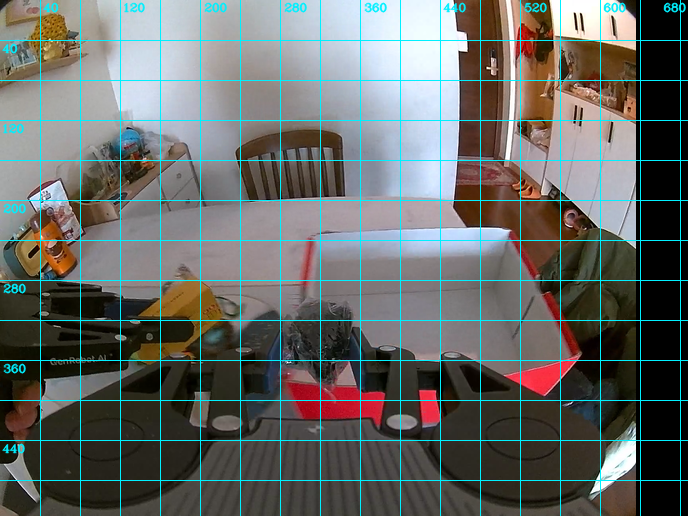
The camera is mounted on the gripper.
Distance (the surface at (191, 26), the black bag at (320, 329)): 142.6 cm
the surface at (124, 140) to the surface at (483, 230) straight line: 148.1 cm
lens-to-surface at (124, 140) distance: 111.7 cm
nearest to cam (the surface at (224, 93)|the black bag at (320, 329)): the black bag at (320, 329)
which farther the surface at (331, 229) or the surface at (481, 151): the surface at (481, 151)
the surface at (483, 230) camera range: 34.6 cm
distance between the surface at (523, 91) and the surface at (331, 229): 283.9 cm
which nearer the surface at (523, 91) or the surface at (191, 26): the surface at (191, 26)
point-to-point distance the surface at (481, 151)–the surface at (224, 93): 263.6 cm
